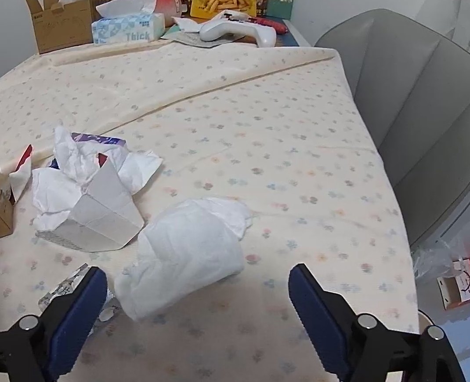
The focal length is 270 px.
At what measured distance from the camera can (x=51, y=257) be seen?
16.0 centimetres

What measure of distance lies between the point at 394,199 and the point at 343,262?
0.105 m

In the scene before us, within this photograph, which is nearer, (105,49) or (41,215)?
(41,215)

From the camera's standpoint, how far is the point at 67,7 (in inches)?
15.99

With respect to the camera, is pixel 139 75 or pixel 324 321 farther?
pixel 139 75

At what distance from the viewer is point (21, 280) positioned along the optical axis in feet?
0.466

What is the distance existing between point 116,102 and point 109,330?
26.5 centimetres

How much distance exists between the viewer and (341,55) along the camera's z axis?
545mm

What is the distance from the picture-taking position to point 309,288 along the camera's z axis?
3.63 inches

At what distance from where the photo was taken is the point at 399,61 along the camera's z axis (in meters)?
0.473

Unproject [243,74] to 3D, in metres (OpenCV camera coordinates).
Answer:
(0.016, -0.163, 0.355)

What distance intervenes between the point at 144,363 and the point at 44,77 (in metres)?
0.466

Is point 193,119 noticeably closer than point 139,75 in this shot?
Yes

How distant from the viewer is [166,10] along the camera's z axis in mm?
515

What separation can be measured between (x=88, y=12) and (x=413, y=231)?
802 mm

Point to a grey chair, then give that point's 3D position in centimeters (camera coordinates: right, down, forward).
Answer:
[417,104], at (39.4, -18.0, 45.6)

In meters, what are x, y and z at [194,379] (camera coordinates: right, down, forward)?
(-0.019, 0.106, 0.124)

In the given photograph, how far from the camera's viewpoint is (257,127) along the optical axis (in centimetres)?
28.8
